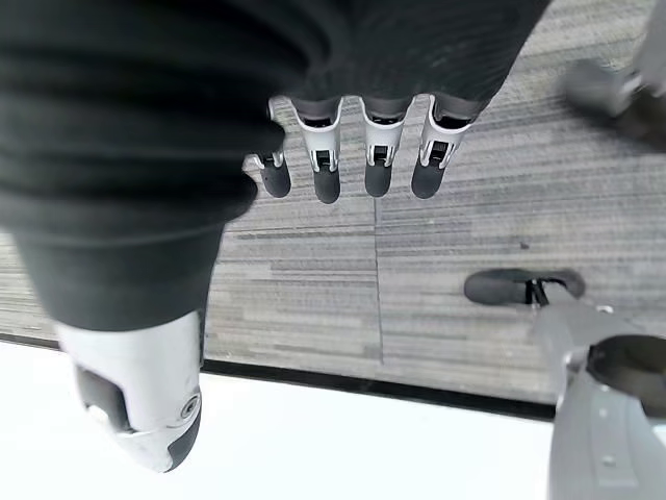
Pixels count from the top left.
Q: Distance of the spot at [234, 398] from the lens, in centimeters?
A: 71 centimeters.
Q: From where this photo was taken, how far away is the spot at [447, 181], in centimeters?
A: 54 centimeters, roughly.
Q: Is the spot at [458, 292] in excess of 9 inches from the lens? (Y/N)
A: Y
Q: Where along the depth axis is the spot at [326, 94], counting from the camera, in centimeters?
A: The depth is 9 centimeters.
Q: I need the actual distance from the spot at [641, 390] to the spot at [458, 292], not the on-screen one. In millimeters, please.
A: My estimate is 341 millimeters.
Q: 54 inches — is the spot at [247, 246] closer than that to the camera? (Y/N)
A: Y
